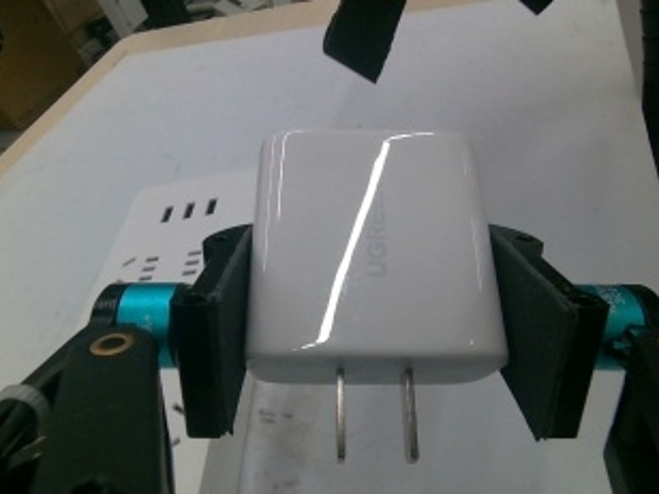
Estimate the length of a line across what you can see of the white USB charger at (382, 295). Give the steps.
Actual span ≈ 4.2 cm
Edge pixels: (250, 291), (496, 299)
Span in pixels = √((496 - 250)² + (299 - 291)²) = 246 px
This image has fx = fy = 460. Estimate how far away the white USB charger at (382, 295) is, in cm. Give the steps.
Depth = focal length · actual span / span in pixels = 460 · 4.2 / 246 = 7.9 cm
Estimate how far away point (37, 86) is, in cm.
297.9
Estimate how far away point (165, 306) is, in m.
0.072
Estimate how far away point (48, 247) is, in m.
0.340
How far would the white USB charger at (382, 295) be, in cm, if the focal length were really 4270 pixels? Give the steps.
Depth = focal length · actual span / span in pixels = 4270 · 4.2 / 246 = 72.9 cm
